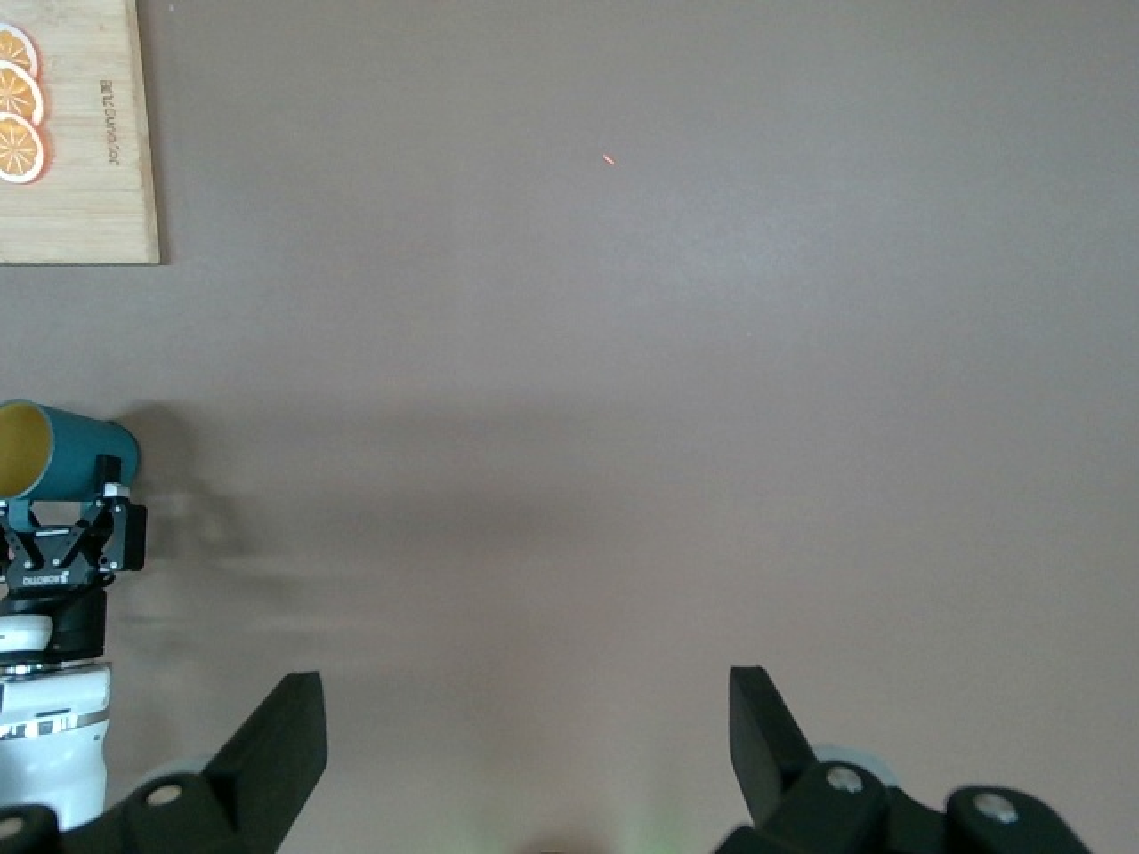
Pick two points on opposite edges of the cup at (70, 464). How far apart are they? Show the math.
Actual size ≈ 7.4 cm
Edge pixels: (70, 411), (70, 500)
Apparent size = 500 − 411 = 89 px
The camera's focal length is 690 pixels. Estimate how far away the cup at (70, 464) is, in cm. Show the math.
Distance = focal length × actual size / apparent size = 690 × 7.4 / 89 = 57.4 cm
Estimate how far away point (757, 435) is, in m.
0.626
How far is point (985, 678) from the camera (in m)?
0.652
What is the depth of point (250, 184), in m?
0.613
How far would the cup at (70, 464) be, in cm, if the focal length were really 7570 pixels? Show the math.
Distance = focal length × actual size / apparent size = 7570 × 7.4 / 89 = 629.4 cm
